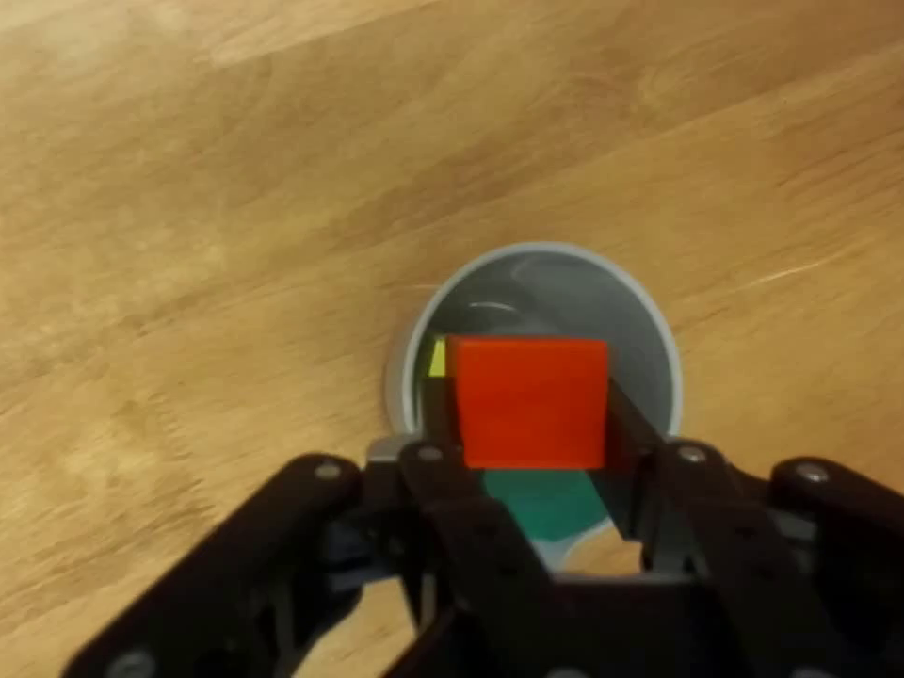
[request] What gripper opening do I need for the red-orange block? Tell me briefly.
[reply] Probably around 0.035 metres.
[request] Find the depth of the red-orange block. Answer in a sentence.
[reply] That's 0.156 metres.
